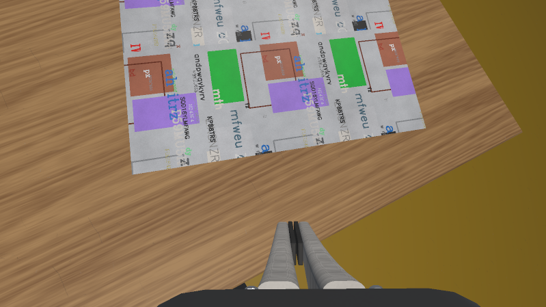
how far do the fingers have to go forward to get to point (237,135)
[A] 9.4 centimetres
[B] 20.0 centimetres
[A]
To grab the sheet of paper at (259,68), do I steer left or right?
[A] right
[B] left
[B]
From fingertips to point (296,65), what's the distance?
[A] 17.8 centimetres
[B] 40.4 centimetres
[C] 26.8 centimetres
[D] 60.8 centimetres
[A]
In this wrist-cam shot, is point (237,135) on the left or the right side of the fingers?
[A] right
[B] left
[B]
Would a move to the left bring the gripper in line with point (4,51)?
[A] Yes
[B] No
[A]
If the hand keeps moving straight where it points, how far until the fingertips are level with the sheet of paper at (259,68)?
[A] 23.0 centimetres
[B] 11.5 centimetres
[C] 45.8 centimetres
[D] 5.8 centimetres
[B]
